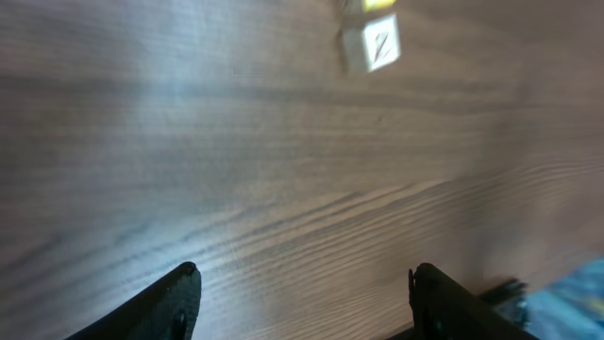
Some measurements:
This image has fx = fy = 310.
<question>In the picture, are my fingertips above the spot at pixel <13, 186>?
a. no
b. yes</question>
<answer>a</answer>
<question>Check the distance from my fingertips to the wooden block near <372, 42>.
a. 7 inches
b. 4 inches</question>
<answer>a</answer>
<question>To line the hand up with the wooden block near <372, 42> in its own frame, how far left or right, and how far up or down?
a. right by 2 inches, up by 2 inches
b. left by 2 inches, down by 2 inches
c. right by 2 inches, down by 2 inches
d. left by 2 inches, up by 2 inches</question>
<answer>a</answer>
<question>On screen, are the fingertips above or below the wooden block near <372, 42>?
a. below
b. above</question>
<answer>a</answer>
